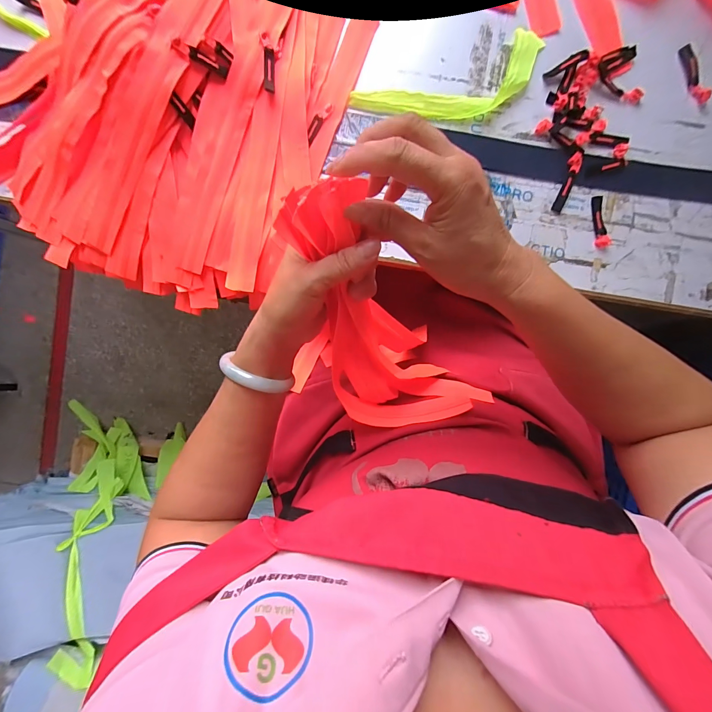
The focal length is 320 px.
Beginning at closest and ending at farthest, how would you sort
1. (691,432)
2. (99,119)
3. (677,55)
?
(691,432)
(99,119)
(677,55)

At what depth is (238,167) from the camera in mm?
370

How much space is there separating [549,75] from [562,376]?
14.54 inches

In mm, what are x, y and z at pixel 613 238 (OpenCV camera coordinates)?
(316, -144, 391)

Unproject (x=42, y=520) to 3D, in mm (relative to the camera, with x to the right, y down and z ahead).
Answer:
(-894, 468, 910)

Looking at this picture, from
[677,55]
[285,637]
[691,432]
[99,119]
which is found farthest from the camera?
[677,55]

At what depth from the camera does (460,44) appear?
37.9 centimetres

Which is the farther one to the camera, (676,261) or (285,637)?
(676,261)

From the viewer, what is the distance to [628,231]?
39.0cm

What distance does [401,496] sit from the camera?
21.9 centimetres

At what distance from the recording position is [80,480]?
969 millimetres

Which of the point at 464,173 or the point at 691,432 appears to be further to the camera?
the point at 691,432

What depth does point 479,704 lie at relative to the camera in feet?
0.50

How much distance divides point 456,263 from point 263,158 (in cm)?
28.8

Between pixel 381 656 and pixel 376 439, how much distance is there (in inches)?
8.20

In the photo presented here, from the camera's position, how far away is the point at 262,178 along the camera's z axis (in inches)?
14.80

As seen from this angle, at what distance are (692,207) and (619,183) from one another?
0.09 meters

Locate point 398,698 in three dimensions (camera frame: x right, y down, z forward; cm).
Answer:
(1.8, 14.1, 13.2)

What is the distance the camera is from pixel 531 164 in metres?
0.39

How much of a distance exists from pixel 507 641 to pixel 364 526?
0.10 m

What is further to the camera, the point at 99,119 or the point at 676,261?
the point at 676,261

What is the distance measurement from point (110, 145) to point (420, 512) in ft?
1.50

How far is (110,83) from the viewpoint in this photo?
12.53 inches
